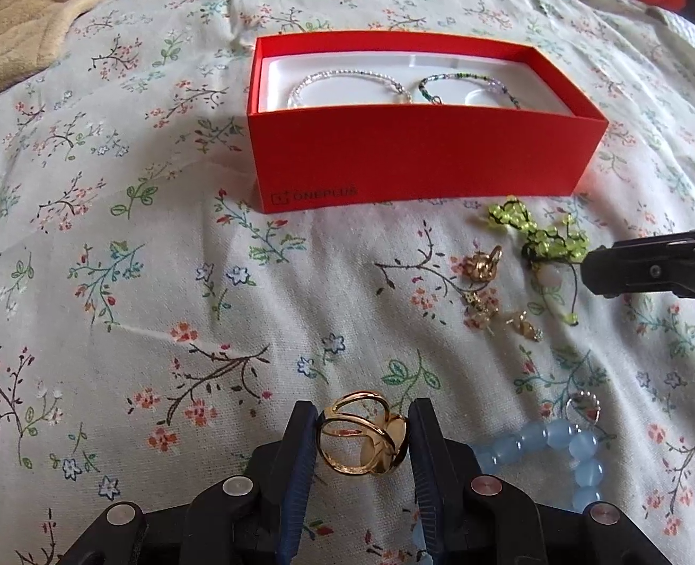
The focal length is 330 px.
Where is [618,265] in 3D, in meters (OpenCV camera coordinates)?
(0.110, -0.008, 0.130)

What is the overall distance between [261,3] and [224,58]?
0.295 ft

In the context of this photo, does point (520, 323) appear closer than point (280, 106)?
Yes

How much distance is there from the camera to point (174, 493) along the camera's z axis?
114 millimetres

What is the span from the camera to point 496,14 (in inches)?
13.32

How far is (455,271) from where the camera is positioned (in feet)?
0.565

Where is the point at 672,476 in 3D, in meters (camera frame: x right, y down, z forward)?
(0.145, 0.085, 0.111)

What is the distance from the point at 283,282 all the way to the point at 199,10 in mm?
321

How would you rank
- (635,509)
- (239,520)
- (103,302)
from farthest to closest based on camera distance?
(103,302)
(635,509)
(239,520)

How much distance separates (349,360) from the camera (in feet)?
0.486

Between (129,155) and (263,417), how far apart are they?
187 millimetres

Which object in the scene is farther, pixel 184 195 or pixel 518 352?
pixel 184 195

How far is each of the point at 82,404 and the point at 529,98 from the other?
0.285 m

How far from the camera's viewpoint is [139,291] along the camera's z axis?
15.8 cm

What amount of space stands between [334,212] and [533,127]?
10.7 cm

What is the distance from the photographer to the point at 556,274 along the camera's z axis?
17.2cm

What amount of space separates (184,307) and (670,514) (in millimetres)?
233

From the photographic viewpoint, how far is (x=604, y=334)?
156mm

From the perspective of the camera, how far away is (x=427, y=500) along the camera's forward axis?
7.6 centimetres

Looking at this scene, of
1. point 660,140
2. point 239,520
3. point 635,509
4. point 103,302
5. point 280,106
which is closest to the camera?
point 239,520

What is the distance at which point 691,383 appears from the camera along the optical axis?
0.135m

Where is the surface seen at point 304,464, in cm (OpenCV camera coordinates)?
(-1.1, 4.5, 9.0)

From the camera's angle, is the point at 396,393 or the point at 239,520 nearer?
the point at 239,520
